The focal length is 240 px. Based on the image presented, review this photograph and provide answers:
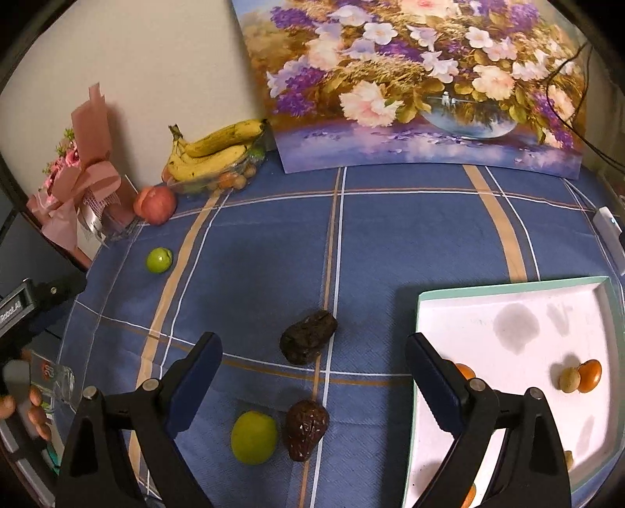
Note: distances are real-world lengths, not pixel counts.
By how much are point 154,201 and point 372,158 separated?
15.51 inches

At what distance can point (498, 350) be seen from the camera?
0.520ft

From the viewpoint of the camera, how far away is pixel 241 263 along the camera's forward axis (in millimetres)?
287

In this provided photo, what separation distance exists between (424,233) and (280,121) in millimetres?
258

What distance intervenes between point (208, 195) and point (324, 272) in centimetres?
29.1

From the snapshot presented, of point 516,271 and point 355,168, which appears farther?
point 355,168

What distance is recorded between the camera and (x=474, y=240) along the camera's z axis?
0.220 m

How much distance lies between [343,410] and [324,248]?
16.9cm

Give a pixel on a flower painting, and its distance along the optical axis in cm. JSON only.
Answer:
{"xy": [422, 78], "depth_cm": 22.0}

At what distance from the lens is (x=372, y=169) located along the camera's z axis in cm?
32.9

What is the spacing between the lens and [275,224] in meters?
0.308

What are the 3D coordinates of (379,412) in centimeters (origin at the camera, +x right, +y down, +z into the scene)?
(5.6, 11.9, 16.6)

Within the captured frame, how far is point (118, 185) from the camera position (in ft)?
0.970

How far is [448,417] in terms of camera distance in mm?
62

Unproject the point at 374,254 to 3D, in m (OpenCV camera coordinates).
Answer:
(0.066, -0.014, 0.246)

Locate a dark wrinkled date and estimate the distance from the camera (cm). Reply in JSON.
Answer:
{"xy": [308, 342], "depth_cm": 19.0}

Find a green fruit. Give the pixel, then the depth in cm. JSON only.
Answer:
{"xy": [253, 436], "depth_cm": 14.9}

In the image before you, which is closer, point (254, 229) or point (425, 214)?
point (425, 214)

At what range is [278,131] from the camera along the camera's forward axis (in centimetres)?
32.2

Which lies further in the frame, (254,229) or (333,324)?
(254,229)

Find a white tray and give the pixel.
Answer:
(519, 308)
